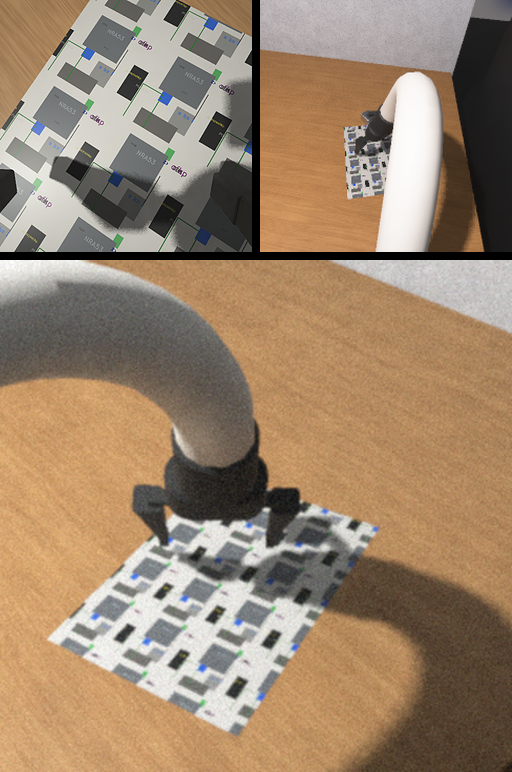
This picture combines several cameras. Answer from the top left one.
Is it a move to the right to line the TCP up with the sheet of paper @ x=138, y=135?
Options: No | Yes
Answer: Yes
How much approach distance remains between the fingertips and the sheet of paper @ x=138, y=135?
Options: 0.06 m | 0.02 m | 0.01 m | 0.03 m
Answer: 0.03 m
